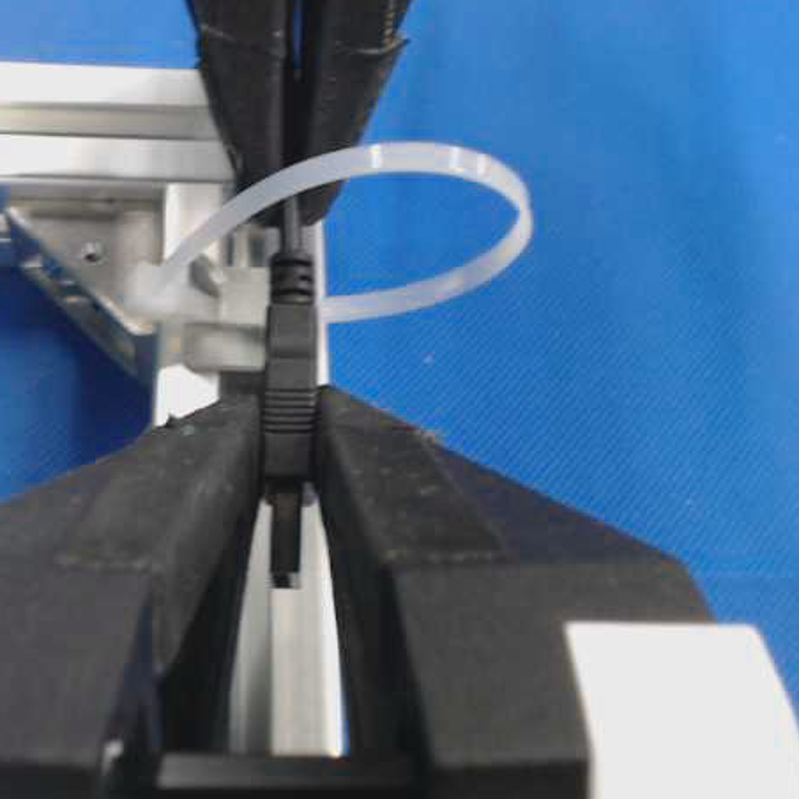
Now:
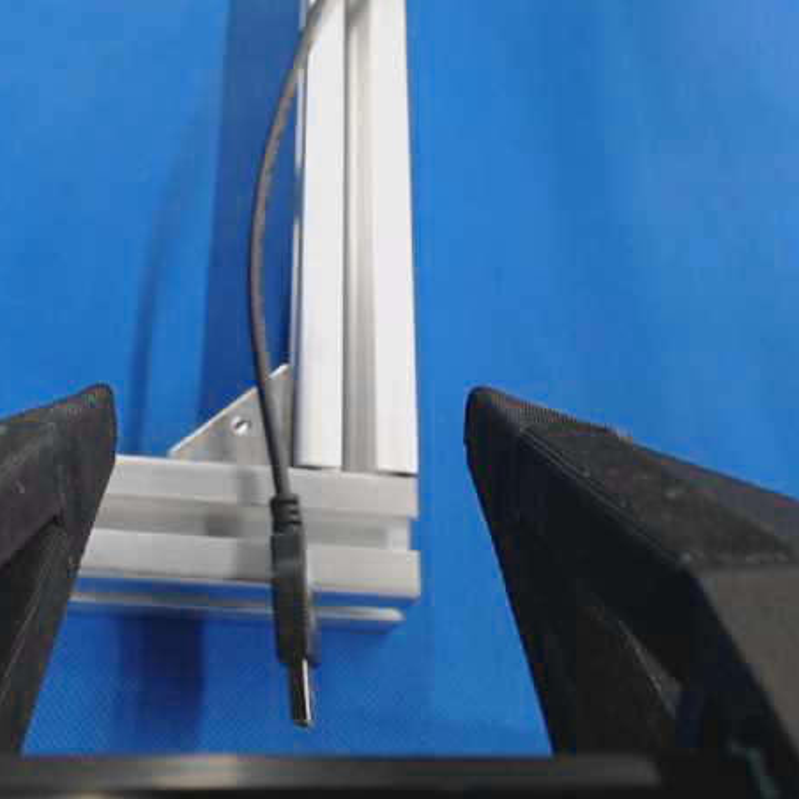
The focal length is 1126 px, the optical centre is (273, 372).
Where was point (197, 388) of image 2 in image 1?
out of view
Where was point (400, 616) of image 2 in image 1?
out of view
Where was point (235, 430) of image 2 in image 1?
out of view
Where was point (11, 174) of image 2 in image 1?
out of view
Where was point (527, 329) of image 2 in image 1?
out of view
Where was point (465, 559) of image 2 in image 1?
out of view
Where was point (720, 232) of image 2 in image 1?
out of view
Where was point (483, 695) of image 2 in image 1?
out of view
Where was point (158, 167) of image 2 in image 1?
out of view
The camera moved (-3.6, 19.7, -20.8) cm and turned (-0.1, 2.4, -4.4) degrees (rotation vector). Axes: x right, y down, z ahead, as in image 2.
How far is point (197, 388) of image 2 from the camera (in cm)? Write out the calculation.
Same point in image 1: out of view, so can't triangulate
Depth by eye ≈ 30.7 cm
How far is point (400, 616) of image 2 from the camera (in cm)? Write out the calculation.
Same point in image 1: out of view, so can't triangulate
Depth by eye ≈ 27.0 cm
